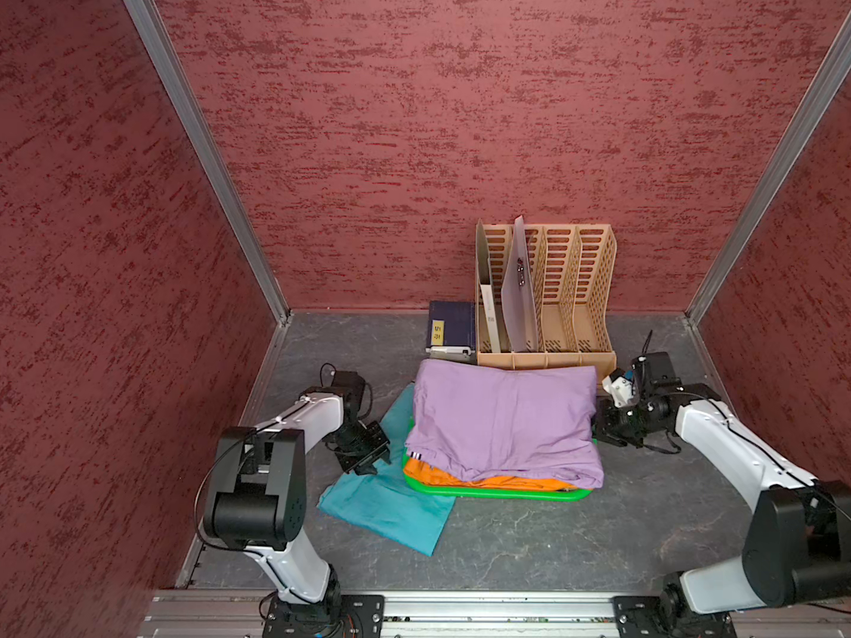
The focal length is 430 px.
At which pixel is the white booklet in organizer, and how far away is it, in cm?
(490, 316), 92.4 cm
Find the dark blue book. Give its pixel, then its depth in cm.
(450, 322), 120.1 cm
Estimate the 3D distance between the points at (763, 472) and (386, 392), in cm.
78.4
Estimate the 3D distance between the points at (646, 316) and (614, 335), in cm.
12.6
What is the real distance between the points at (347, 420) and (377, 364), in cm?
40.3
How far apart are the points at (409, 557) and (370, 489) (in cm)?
15.5
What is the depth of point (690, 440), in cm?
60.7
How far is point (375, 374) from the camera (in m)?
1.097
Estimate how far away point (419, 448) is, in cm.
80.2
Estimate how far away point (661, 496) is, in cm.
90.8
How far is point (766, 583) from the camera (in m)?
0.462
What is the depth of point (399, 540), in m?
0.826
